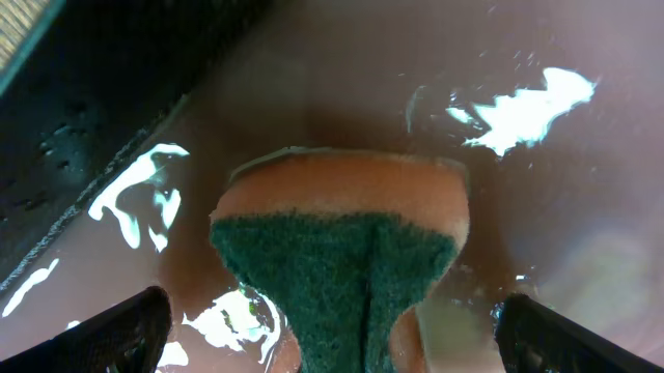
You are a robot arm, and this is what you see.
In its own frame, the gripper should go toward the orange-and-green sponge seen at 342,249 by zero inches to the right and one inch up.
